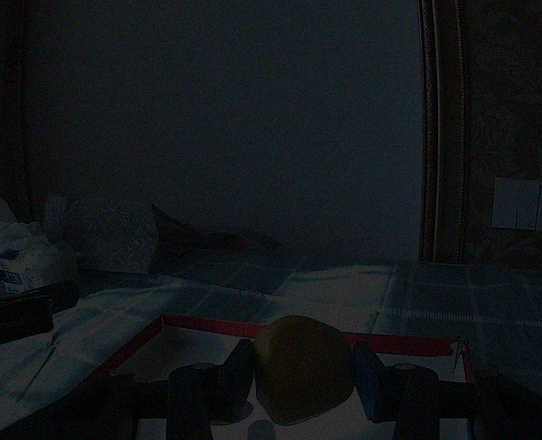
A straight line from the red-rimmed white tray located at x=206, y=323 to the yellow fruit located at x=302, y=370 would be 11.2 inches long.
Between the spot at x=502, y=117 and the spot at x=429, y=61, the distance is 6.2 inches.
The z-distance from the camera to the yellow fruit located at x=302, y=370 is 4.6 inches.
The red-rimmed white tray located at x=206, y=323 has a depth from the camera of 15.1 inches.
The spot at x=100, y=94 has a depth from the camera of 37.3 inches.
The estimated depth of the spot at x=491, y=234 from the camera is 23.3 inches.
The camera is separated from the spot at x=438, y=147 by 23.2 inches.
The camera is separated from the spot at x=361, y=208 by 28.4 inches.
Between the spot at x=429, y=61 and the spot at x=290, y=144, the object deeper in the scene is the spot at x=290, y=144.
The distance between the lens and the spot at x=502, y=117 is 21.4 inches.
